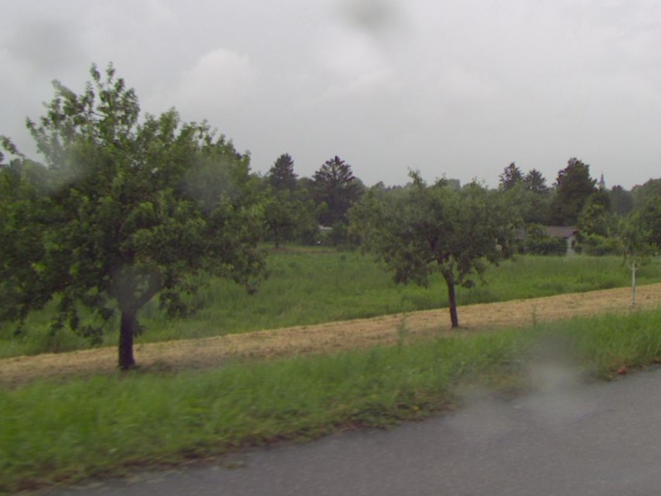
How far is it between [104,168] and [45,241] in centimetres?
232

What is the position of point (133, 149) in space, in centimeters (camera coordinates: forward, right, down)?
(1698, -408, -197)

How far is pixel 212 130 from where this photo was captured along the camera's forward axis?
20321 mm

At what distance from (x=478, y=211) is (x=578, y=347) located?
1743 centimetres

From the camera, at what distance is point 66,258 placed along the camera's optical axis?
14.6 metres

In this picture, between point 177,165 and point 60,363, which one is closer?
point 177,165

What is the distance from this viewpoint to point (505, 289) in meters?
46.6

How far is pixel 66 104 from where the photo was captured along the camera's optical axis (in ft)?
58.6

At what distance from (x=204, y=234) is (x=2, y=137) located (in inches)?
172

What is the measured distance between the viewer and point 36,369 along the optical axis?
2016 cm

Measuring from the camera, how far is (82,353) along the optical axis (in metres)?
24.9

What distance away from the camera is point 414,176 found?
23.9 meters

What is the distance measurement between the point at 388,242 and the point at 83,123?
1069 cm

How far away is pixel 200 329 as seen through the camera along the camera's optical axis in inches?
1282

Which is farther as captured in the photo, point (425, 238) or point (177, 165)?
point (425, 238)

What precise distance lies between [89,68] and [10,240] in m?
4.05

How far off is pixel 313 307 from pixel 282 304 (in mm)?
1504

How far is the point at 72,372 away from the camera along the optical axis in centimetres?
1871

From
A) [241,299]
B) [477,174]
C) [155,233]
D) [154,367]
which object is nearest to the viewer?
[155,233]

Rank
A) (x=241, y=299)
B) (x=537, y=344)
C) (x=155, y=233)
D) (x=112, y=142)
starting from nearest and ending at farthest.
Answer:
1. (x=537, y=344)
2. (x=155, y=233)
3. (x=112, y=142)
4. (x=241, y=299)

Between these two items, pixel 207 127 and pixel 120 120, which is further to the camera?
pixel 207 127

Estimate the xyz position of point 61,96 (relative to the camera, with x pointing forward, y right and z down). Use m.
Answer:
(17.84, -5.87, -3.19)

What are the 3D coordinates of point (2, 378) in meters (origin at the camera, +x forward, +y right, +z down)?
(17.82, -7.08, 2.69)
